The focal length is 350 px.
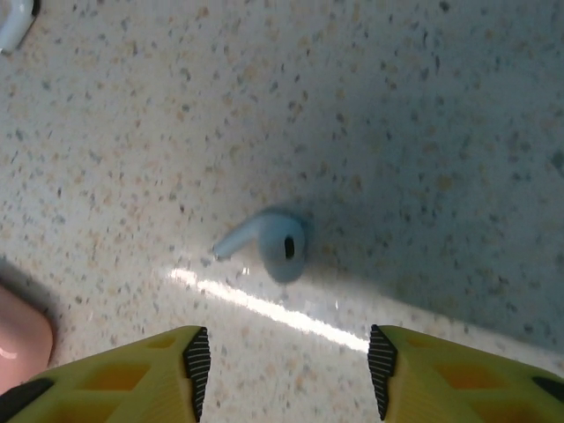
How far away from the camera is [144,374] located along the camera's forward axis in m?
0.066

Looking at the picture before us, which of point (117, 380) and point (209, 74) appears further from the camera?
point (209, 74)

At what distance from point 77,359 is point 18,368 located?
0.022m

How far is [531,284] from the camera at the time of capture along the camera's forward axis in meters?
0.094

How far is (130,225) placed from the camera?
0.134 meters

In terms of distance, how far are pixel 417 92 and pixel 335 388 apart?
0.327 feet

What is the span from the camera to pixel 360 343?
114 mm

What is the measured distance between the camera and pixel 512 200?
0.092 m

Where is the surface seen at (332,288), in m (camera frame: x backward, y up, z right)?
(-0.113, -0.024, 0.016)

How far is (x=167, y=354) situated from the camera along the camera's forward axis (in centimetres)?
7.3

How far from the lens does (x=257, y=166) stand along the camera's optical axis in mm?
112

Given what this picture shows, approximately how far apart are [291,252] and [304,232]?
0.012 meters

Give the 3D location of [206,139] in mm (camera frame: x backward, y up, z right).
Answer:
(-116, 25, -26)

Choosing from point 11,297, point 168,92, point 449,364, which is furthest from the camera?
point 11,297

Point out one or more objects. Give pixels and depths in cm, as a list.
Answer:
- loose white earbud [280, 245]: 10.1 cm

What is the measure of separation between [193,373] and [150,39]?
0.344ft

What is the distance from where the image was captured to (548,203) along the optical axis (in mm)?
89
